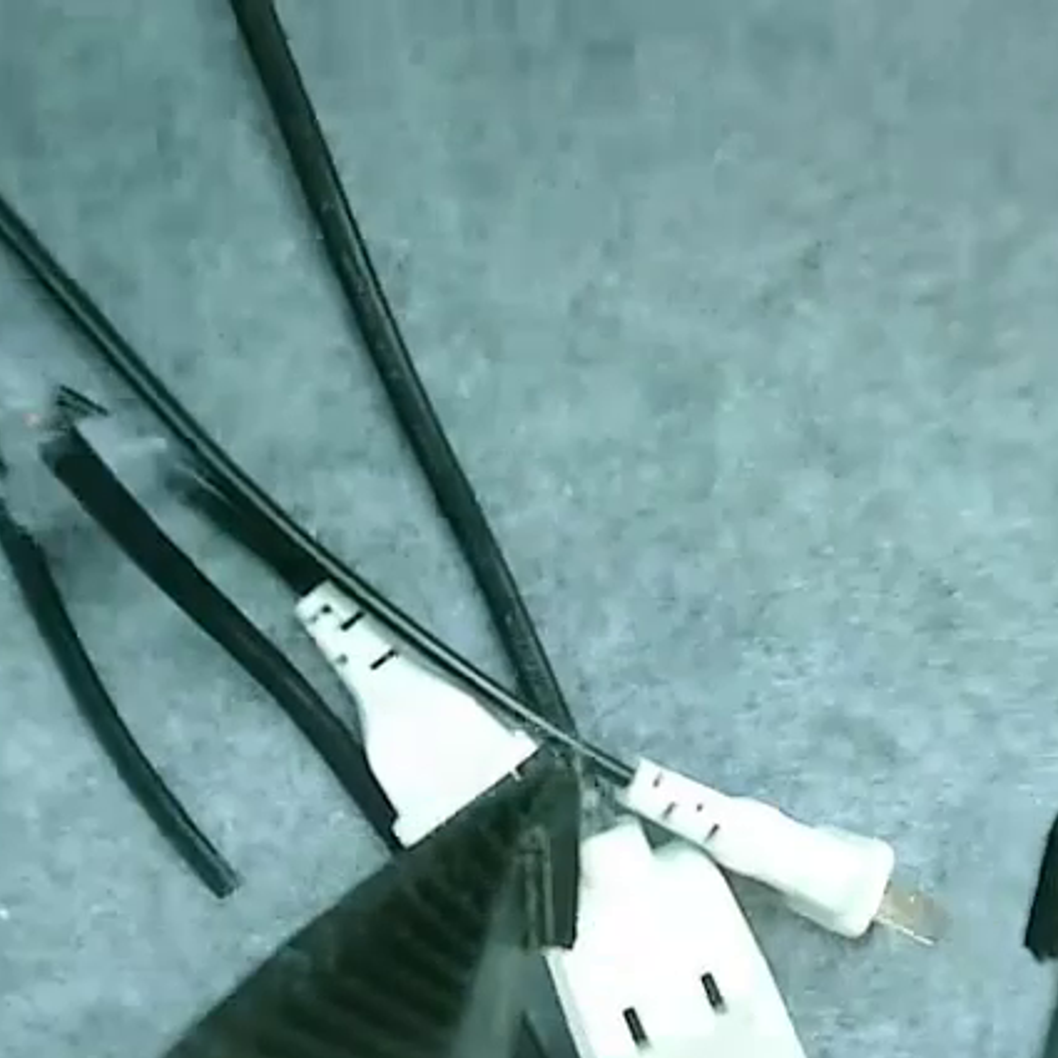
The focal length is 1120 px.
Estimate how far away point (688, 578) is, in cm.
18.0
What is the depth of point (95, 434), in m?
0.164
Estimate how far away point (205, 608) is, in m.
0.165
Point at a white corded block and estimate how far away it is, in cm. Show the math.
Pixel: (693, 1056)
Opposite edges: (582, 1053), (770, 975)
Size in the image = √((770 − 582)² + (1053 − 975)²) = 204 px
Real size ≈ 3.0 cm
Depth = focal length × real size ÷ size in the image = 1120 × 3.0 ÷ 204 = 16.5 cm
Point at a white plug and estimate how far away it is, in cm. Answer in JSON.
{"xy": [830, 872], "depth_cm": 17.3}
